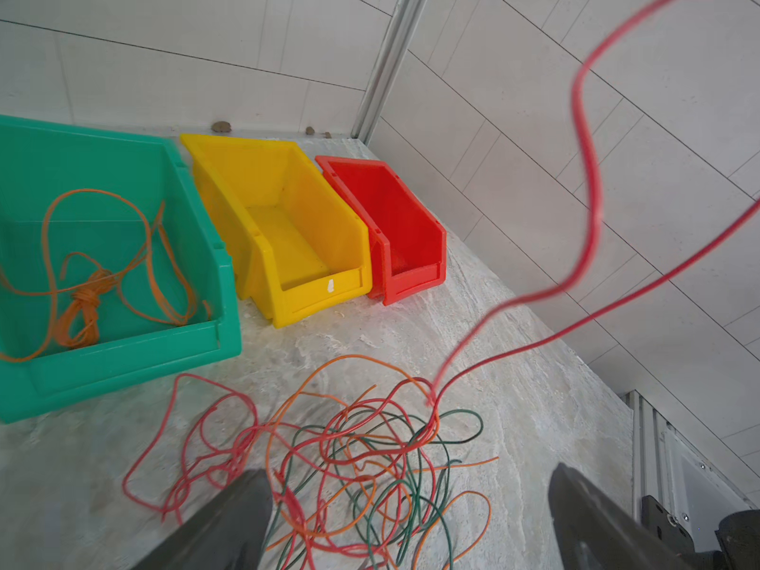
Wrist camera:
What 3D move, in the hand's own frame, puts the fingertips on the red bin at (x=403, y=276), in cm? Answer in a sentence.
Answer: The TCP reaches the red bin at (x=403, y=276) after a tool-frame translation of 1.1 centimetres left, 5.4 centimetres down and 27.2 centimetres forward.
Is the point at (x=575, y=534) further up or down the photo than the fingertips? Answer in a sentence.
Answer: In the photo, the point at (x=575, y=534) appears further down.
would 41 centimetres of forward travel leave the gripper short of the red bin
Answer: Nope.
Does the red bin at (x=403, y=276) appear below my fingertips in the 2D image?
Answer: Nope.
